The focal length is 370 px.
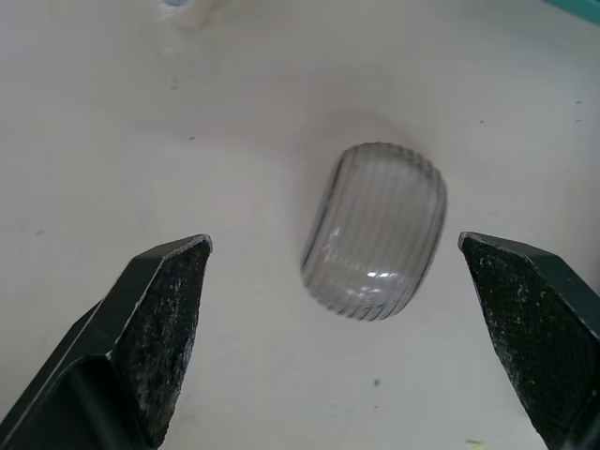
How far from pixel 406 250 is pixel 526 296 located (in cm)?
5.3

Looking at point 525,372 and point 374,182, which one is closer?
point 525,372

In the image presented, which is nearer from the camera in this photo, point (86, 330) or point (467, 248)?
point (86, 330)

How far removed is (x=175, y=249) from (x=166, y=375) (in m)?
0.026

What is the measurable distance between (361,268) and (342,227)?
0.016m

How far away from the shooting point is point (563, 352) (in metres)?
0.062

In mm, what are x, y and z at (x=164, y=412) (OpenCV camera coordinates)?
(-26, 36, 69)

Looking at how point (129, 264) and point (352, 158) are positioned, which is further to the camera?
point (352, 158)

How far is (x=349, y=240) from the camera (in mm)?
126

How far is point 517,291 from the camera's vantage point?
0.076 m

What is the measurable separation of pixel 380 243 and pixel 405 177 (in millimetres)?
24

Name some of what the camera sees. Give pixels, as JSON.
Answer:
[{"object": "clear ribbed lid", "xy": [375, 231]}]

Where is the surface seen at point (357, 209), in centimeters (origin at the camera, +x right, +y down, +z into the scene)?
(1.9, -0.5, 12.6)

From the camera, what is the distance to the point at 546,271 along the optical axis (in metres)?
0.069

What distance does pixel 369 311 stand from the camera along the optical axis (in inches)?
5.10

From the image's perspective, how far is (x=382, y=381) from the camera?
0.152m

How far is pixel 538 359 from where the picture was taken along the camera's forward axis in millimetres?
69

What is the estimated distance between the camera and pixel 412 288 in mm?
126
